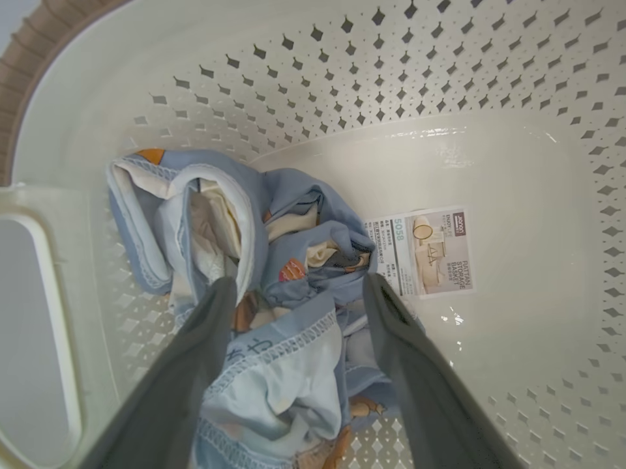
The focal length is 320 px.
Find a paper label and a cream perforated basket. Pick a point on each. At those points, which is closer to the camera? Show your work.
Paper label: pixel (422, 238), depth ≈ 20.5 cm
Cream perforated basket: pixel (587, 220), depth ≈ 17.7 cm
Comparison: 17.7 < 20.5
Closer: cream perforated basket
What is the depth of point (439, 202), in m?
0.202
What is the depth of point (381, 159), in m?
0.206
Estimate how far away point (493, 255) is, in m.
0.195
